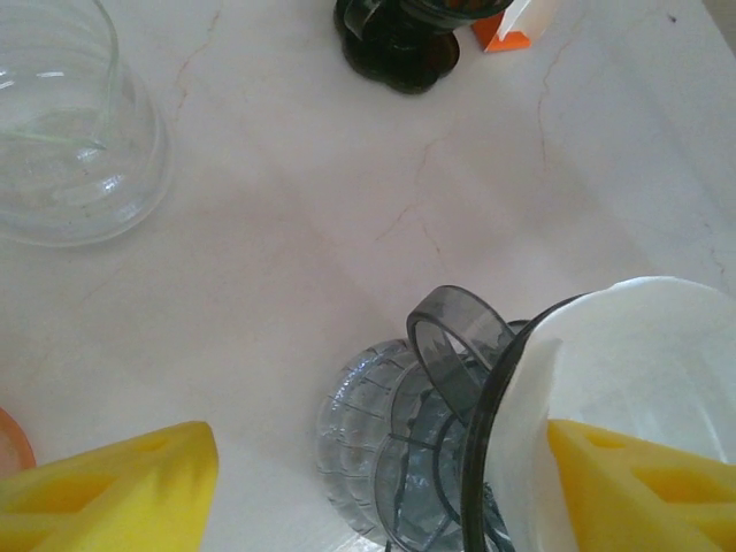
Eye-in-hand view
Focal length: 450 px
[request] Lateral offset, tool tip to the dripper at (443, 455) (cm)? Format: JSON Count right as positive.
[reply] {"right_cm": 2.6}
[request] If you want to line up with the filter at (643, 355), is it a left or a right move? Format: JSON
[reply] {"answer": "right"}
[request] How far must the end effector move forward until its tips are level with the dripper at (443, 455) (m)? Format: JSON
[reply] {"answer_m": 0.055}
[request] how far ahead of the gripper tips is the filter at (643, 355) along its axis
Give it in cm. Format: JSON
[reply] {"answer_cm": 3.4}
